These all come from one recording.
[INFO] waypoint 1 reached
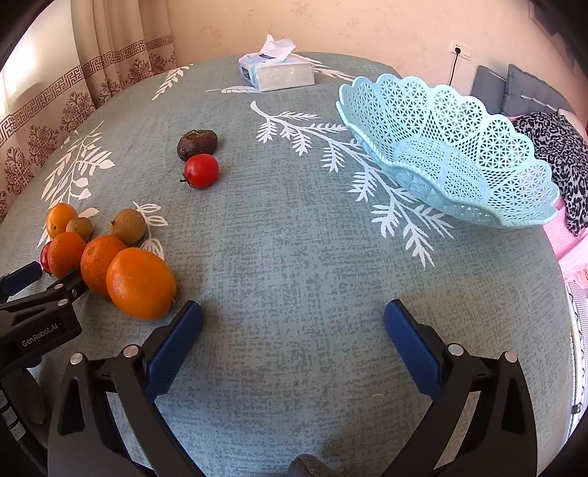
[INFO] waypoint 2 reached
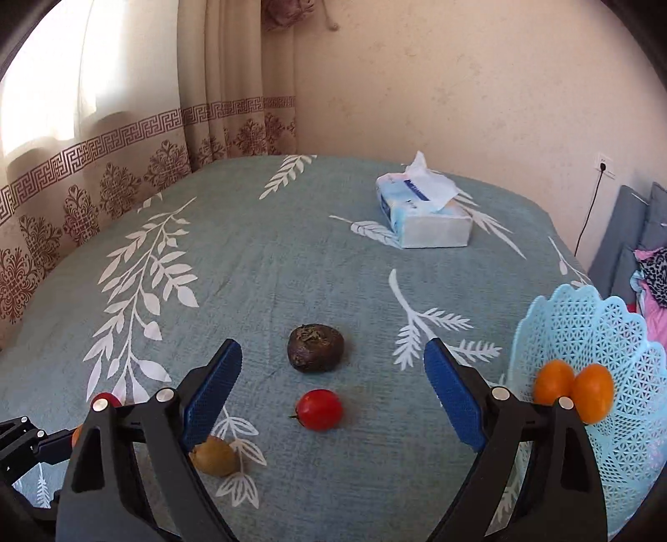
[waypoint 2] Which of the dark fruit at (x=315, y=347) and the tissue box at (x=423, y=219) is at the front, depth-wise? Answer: dark fruit
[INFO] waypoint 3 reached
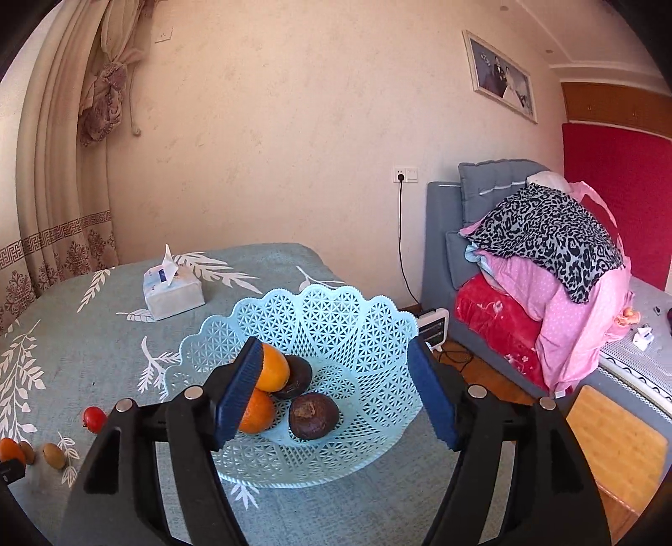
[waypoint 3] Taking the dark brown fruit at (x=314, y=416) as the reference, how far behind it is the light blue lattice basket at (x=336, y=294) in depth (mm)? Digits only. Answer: 123
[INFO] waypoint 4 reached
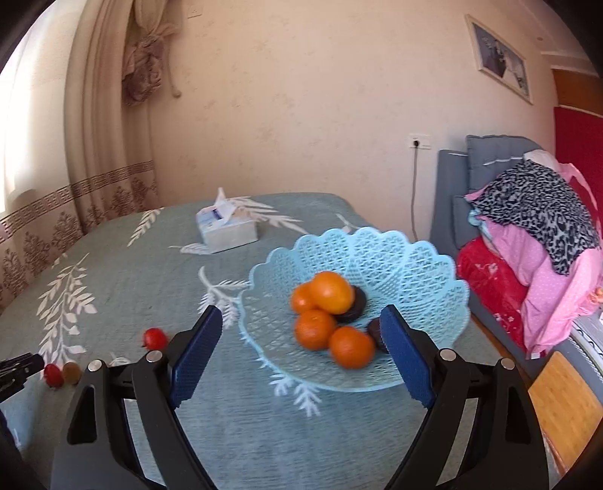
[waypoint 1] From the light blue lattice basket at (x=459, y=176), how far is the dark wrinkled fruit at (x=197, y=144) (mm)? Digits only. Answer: 245
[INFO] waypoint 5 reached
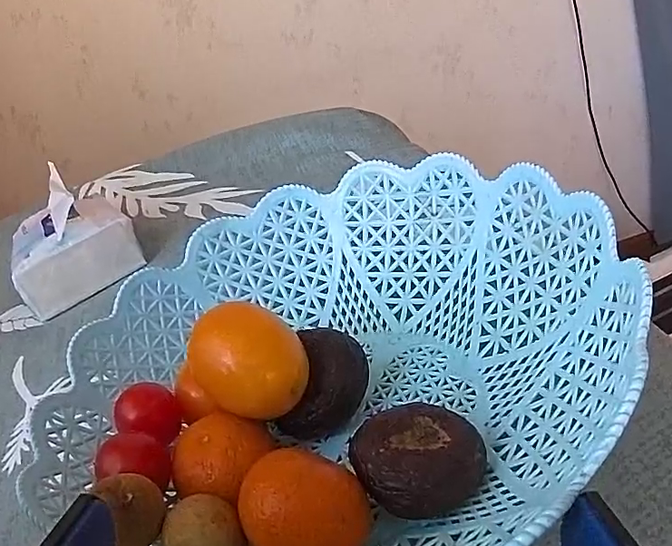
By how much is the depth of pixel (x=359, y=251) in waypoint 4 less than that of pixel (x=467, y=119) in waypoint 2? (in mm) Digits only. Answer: 506
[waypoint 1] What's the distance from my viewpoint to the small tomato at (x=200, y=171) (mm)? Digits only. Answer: 156
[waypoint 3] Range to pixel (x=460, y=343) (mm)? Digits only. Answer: 1334
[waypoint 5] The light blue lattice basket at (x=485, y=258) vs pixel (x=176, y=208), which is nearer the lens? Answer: light blue lattice basket at (x=485, y=258)
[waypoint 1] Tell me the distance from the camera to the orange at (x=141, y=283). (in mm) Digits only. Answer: 92
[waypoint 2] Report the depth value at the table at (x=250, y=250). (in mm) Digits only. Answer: 286
